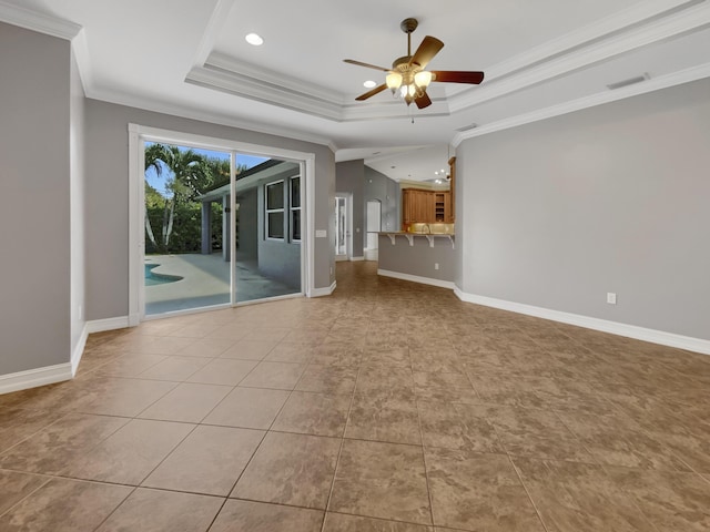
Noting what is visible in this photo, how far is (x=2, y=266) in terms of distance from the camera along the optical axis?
239 cm

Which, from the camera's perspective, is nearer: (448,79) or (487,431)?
(487,431)

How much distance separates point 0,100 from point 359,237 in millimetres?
9556

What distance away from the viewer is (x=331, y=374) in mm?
2754

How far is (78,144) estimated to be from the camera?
3.18m

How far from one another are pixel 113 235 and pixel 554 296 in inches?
214

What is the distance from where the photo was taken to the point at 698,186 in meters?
3.31

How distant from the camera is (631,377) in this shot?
2.73 metres

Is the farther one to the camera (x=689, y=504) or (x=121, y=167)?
(x=121, y=167)

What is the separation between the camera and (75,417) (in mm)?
2086

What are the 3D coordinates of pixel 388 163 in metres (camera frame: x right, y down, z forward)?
(1.06, -3.21, 10.74)

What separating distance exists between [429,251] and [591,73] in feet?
13.6

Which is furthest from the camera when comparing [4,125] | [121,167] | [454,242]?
[454,242]

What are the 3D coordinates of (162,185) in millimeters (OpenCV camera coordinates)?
(-2496, -1043, 4453)

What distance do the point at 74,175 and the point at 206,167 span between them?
199 cm

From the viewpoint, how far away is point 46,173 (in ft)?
8.30

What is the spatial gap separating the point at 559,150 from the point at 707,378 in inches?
112

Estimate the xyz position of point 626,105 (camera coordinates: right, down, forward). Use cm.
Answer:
(295, -174, 374)

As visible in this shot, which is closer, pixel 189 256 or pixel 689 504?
pixel 689 504

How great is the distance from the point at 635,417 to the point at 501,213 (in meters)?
3.39

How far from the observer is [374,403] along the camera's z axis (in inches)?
89.6

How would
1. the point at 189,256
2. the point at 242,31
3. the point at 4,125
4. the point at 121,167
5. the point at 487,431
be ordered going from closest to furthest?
the point at 487,431, the point at 4,125, the point at 242,31, the point at 121,167, the point at 189,256

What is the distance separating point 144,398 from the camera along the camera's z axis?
233 centimetres
